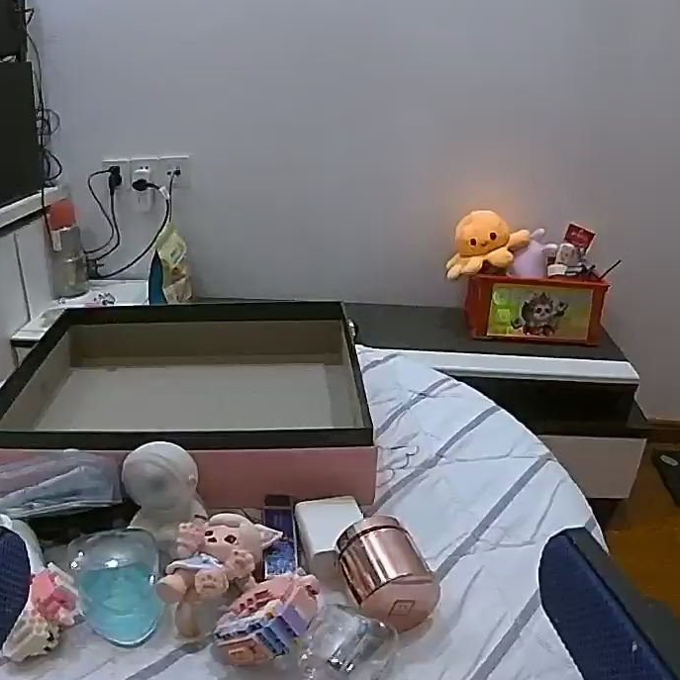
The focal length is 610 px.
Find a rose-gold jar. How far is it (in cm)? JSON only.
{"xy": [393, 587], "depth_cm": 28.6}
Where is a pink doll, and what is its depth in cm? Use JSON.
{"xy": [223, 550], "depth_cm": 32.4}
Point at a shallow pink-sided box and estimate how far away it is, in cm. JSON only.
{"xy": [250, 385], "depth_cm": 54.9}
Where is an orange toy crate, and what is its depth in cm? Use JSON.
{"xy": [531, 310], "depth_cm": 133.3}
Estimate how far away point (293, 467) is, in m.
0.387
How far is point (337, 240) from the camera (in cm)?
155.2
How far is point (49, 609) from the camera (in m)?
0.282
